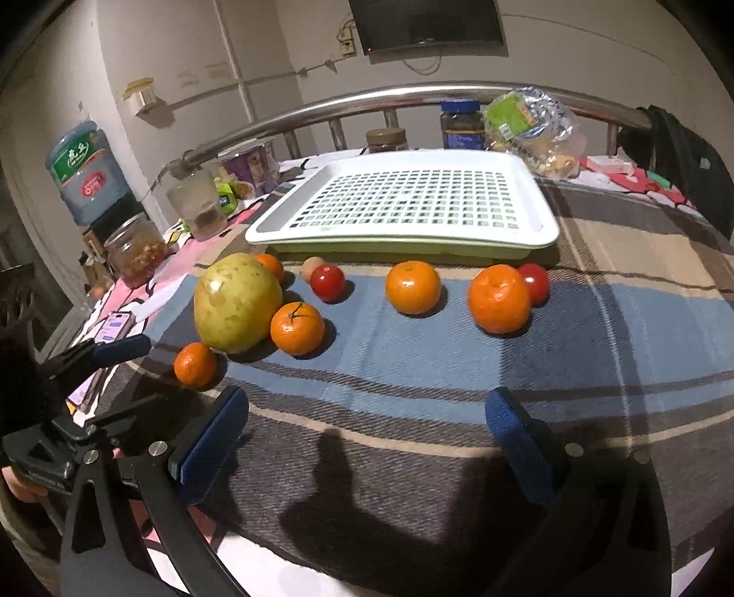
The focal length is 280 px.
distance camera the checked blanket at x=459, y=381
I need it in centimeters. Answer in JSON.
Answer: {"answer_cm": 16.0}
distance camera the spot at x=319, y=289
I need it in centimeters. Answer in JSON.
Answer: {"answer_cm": 22.3}
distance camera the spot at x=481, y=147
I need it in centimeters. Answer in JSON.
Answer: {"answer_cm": 35.9}
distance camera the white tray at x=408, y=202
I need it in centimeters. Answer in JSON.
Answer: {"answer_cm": 31.5}
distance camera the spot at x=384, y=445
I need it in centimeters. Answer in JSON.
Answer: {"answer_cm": 14.2}
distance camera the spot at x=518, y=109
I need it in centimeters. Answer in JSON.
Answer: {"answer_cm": 31.0}
